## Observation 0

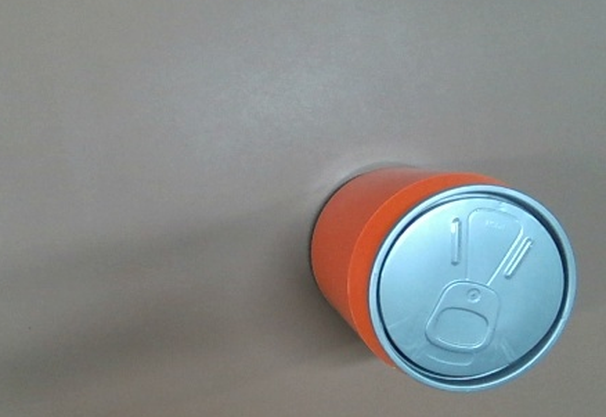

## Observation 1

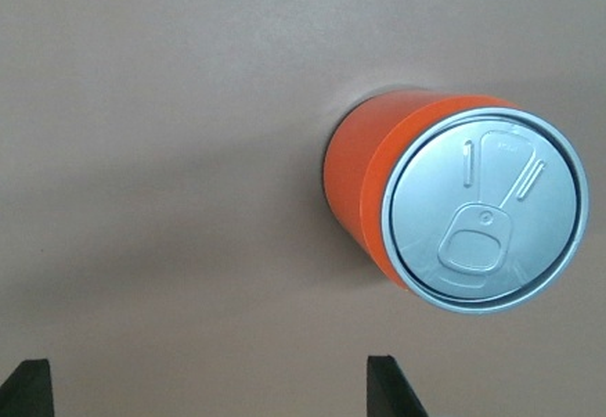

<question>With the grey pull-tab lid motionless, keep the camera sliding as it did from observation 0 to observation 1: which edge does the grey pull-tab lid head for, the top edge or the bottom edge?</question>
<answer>the top edge</answer>
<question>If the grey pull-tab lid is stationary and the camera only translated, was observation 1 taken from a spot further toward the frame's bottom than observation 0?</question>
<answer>yes</answer>
